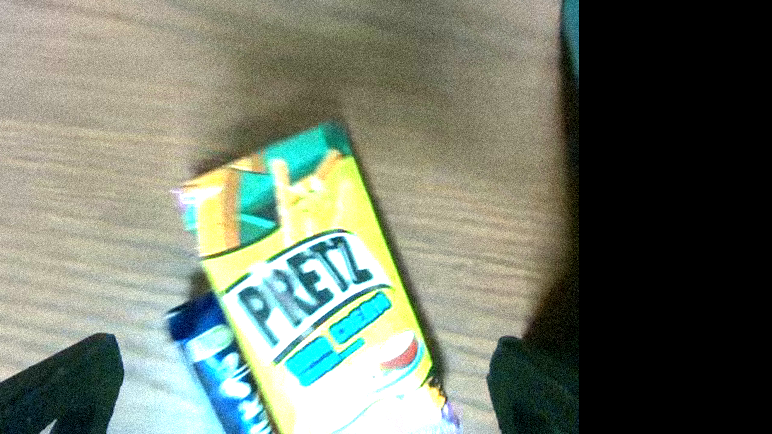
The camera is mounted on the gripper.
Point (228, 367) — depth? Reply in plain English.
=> The depth of point (228, 367) is 17.7 centimetres.
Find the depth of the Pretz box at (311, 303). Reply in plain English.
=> From the viewpoint of this photo, the Pretz box at (311, 303) is 16.8 centimetres away.
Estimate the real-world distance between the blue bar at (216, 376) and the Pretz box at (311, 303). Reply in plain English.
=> The blue bar at (216, 376) and the Pretz box at (311, 303) are 5.6 centimetres apart.
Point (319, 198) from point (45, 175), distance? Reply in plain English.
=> The 3D distance between point (319, 198) and point (45, 175) comes to 14.3 centimetres.
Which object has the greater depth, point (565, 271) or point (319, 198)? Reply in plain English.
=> Comparing point (319, 198) and point (565, 271), the more distant object is point (565, 271).
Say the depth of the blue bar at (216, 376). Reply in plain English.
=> The camera is separated from the blue bar at (216, 376) by 17.8 centimetres.
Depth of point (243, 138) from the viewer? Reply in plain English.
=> From the lens, point (243, 138) is about 19.7 centimetres away.
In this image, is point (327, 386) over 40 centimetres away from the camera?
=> no
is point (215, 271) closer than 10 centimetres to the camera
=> no
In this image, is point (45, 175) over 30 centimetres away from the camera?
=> no
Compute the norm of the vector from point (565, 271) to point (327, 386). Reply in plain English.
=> Point (565, 271) and point (327, 386) sit about 13.4 centimetres from each other.
